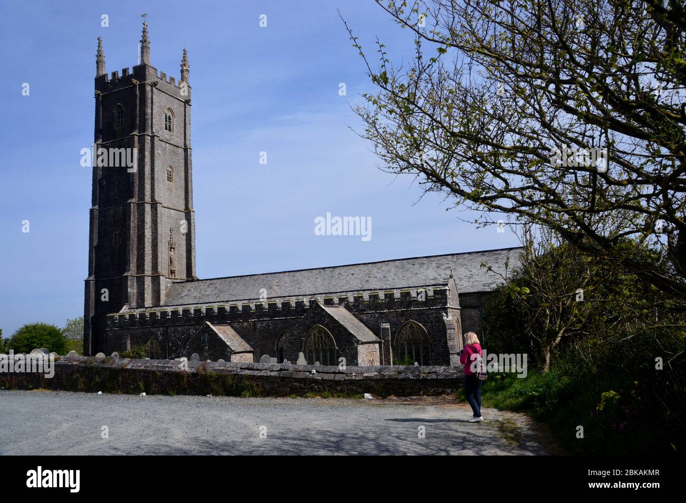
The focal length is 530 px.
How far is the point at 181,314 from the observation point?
29234mm

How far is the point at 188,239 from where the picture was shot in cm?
4147

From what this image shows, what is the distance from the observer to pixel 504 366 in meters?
12.8

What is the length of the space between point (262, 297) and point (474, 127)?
87.3 ft

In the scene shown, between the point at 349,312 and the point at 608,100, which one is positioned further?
the point at 349,312

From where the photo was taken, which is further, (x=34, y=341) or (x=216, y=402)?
(x=34, y=341)

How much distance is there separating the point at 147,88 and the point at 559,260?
3669 cm

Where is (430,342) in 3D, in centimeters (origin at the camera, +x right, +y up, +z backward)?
(394, -413, -2414)

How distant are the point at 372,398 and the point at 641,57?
8711 mm

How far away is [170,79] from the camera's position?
4338 cm

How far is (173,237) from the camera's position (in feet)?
132

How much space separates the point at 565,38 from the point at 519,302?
32.5 ft

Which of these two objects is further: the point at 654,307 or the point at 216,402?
the point at 216,402

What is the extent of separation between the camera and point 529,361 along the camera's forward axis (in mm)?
15023

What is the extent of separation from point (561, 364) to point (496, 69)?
22.8ft

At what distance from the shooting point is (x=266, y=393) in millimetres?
12359

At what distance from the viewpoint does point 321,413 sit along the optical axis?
382 inches

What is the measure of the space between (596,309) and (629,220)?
281 cm

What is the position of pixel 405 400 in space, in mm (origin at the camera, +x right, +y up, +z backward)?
(1327, -3174, -11352)

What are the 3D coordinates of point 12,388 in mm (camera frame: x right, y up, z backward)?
(-9785, -4075, -15859)

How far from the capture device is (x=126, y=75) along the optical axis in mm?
41750
